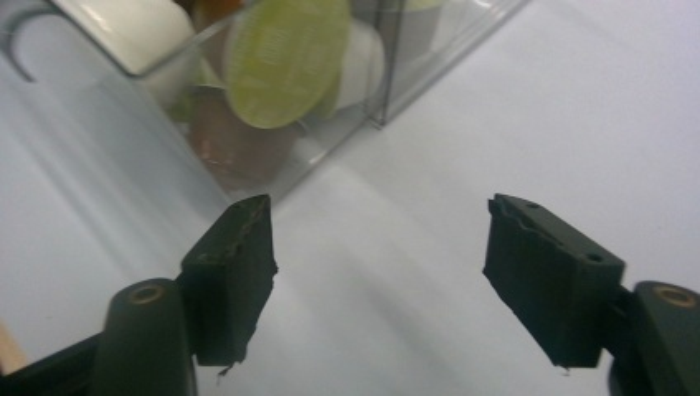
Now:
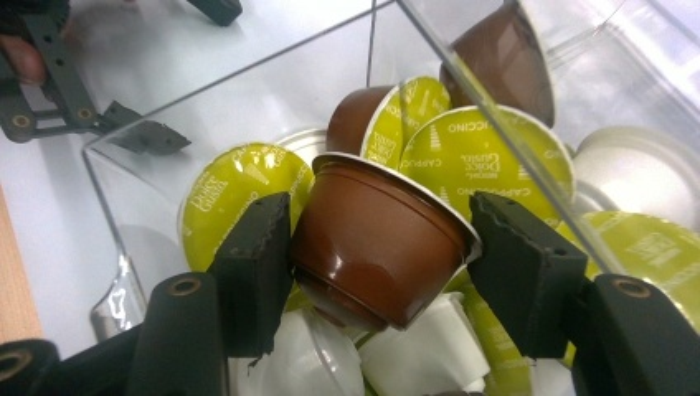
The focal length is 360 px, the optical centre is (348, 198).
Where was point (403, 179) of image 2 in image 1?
moved
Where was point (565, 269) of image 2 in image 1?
on the gripper
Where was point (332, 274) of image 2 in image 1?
moved
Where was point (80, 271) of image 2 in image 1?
out of view
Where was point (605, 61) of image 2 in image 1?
out of view
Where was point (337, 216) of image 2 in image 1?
moved
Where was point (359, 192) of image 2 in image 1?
moved
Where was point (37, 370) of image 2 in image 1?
on the gripper
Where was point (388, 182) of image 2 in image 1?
moved
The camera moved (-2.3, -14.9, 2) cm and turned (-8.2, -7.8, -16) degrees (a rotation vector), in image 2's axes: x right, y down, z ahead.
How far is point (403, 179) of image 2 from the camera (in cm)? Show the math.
Match in image 1: it moved, so can't triangulate
Depth ≈ 7.0 cm
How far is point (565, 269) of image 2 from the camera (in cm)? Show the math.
Match in image 1: it moves with the camera, so can't triangulate
Depth ≈ 6.7 cm
